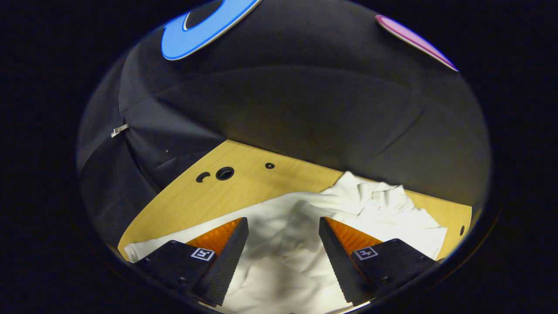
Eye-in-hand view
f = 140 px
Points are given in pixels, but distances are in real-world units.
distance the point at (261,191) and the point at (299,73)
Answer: 27.0 cm
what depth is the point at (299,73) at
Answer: 15.2 cm
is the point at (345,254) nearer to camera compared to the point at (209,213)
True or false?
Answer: True
